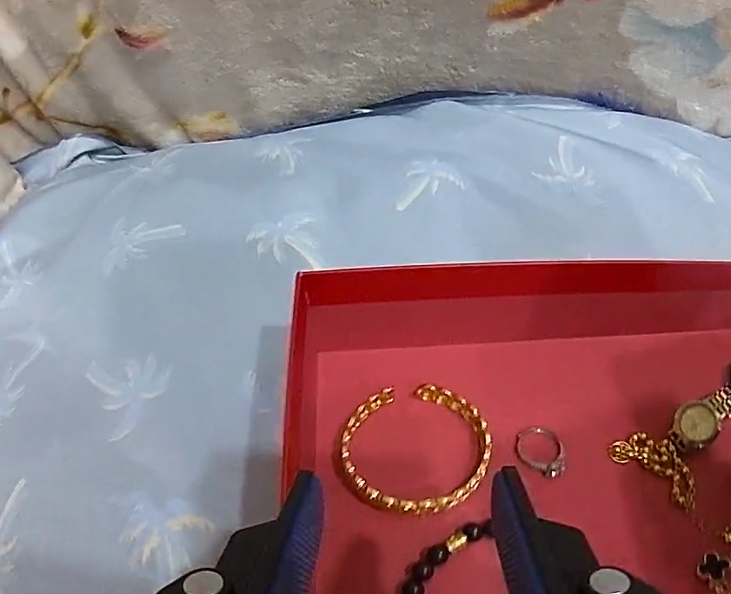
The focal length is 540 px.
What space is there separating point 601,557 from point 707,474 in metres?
0.066

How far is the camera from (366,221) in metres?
0.286

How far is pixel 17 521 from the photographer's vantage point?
18.4 cm

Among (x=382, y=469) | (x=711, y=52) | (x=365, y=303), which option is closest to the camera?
(x=382, y=469)

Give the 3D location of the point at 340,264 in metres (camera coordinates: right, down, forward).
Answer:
(-0.013, -0.016, 0.268)

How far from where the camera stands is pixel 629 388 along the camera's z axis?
8.59 inches

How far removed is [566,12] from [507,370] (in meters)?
0.242

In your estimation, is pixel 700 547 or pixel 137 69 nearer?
pixel 700 547

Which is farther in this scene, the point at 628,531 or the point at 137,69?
the point at 137,69

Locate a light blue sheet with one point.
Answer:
(73, 333)

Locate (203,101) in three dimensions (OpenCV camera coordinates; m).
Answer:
(-0.121, -0.146, 0.366)

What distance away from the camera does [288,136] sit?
0.362 meters

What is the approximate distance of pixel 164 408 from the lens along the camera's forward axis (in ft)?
0.723

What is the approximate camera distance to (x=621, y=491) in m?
0.185

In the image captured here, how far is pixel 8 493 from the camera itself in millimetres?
193

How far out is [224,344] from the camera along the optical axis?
24.0 cm

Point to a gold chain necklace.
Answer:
(673,474)

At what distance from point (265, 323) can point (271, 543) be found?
16.5 cm

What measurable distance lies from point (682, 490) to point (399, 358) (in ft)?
0.448
